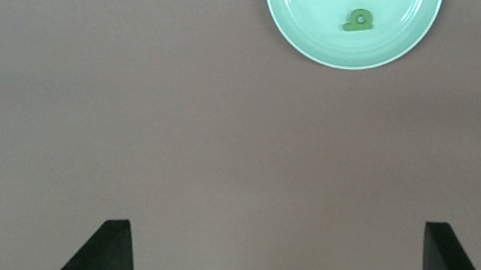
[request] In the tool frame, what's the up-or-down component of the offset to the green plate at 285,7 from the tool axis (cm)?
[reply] 9 cm up
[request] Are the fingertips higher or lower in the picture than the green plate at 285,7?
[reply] lower
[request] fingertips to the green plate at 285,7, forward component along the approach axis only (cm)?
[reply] 42 cm
